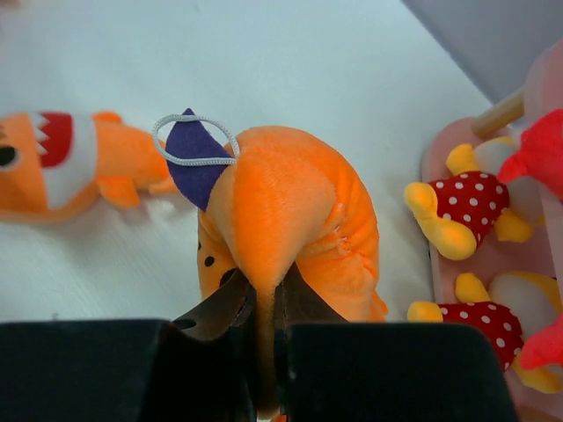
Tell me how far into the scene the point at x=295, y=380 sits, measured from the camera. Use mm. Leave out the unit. 31
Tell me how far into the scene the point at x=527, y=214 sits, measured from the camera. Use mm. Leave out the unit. 358
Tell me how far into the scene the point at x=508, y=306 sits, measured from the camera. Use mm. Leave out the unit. 359
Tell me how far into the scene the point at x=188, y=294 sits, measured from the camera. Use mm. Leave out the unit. 377
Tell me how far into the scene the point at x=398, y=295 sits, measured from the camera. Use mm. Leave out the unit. 418
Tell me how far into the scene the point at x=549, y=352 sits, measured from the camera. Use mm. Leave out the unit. 229
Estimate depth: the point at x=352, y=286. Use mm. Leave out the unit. 146
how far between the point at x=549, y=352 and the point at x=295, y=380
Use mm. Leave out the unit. 277
